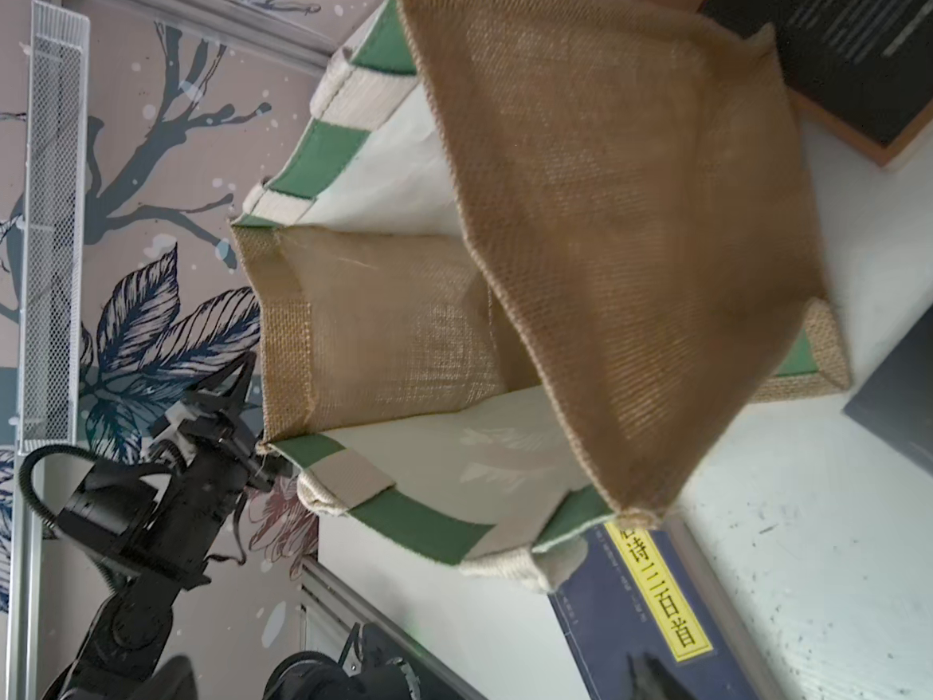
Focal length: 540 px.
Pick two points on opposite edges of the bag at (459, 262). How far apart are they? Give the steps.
Real size: about 33.8 cm
Edge pixels: (243, 213), (841, 351)
Apparent size = sqrt((841 - 243)^2 + (351 - 213)^2) = 614 px
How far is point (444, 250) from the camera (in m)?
0.430
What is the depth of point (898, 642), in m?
0.254
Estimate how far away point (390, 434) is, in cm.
33.4
